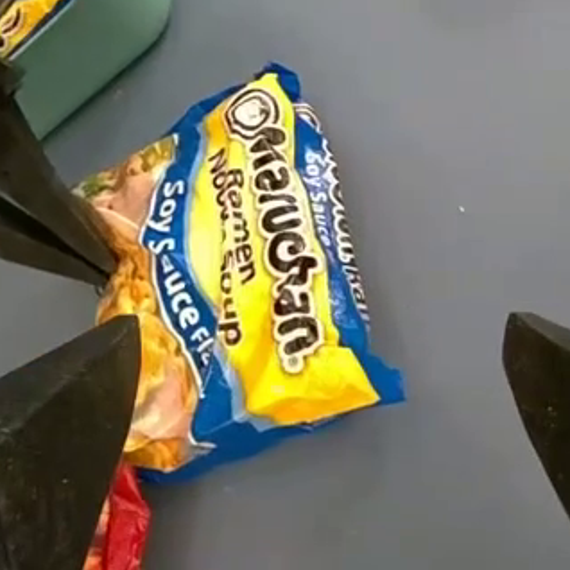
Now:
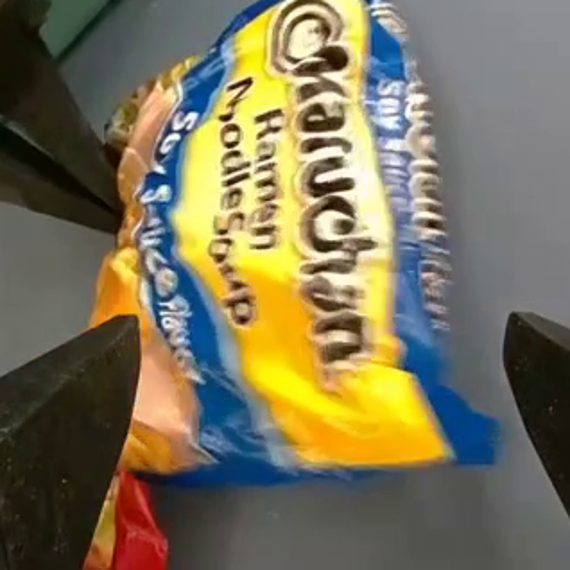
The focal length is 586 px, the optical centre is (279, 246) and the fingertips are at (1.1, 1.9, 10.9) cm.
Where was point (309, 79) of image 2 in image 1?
[260, 153]
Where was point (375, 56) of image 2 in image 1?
[301, 137]
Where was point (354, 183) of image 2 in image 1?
[299, 222]
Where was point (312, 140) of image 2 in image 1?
[266, 195]
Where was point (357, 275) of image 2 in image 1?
[308, 285]
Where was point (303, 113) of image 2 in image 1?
[258, 177]
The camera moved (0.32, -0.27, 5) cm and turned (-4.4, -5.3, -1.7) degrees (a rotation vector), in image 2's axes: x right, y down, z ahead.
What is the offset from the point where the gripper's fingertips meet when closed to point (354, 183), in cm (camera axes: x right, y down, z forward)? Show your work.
Same point in image 1: (299, 222)
Lens distortion: too large to triangulate
Estimated depth ≈ 12.2 cm
Right of the camera = (x - centre x) · depth / focal length = (354 - 279) · 12.2 / 586 = 1.6 cm
Down from the camera = (y - centre y) · depth / focal length = (183 - 246) · 12.2 / 586 = -1.3 cm
Offset = (right, down, depth) - fingertips = (1.6, -1.3, 12.2) - (1.1, 1.9, 10.9) = (0.5, -3.2, 1.3) cm
Between the fingers? no
